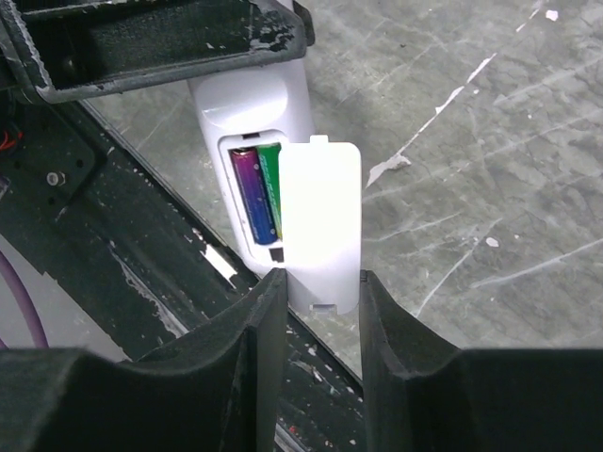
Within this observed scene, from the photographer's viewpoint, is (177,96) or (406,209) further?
(177,96)

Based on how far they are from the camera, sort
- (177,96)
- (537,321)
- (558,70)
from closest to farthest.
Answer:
(558,70) → (537,321) → (177,96)

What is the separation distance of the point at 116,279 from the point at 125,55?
0.234 metres

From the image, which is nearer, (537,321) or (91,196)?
(537,321)

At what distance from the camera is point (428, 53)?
25.3 centimetres

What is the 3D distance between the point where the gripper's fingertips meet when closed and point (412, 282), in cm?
14.4

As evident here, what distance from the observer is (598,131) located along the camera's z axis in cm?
23.2

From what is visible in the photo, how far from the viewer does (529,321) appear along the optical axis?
10.08 inches

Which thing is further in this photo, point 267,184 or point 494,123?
point 494,123

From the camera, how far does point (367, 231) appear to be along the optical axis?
0.913ft

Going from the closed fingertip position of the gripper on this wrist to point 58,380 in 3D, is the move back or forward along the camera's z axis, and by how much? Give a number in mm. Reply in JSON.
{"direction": "back", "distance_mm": 115}

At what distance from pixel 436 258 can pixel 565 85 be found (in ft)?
0.436

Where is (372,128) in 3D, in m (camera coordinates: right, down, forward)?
(0.048, -0.065, 0.269)

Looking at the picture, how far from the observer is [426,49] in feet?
0.831

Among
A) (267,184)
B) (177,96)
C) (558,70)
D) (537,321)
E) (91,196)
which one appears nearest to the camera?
(267,184)

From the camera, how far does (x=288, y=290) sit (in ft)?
0.493

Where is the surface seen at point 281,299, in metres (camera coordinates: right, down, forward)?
(-0.006, 0.022, 0.121)

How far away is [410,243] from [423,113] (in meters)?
0.086

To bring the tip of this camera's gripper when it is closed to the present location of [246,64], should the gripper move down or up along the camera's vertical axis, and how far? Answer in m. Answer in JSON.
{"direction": "up", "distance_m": 0.072}

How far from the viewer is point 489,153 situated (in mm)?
251

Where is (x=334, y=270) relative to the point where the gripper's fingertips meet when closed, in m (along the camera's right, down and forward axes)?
(0.004, -0.002, -0.003)

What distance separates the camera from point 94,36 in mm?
135

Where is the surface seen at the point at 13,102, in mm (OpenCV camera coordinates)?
(-215, -93, 324)

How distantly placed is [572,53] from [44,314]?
0.433 meters

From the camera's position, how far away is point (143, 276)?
0.326 metres

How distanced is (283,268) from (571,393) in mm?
116

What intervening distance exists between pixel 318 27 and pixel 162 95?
12.4cm
